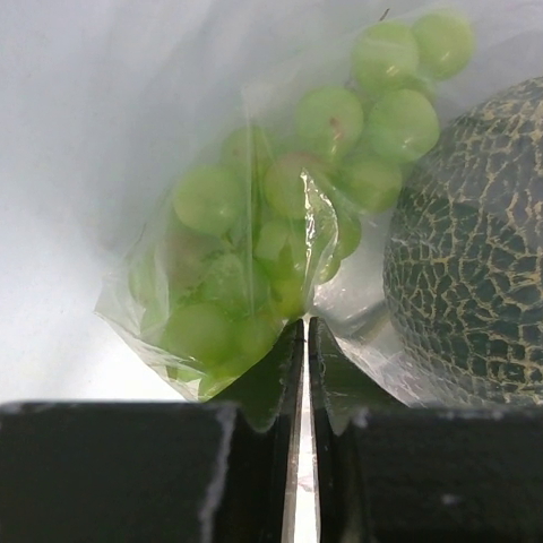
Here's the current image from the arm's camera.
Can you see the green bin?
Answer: No.
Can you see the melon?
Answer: Yes.
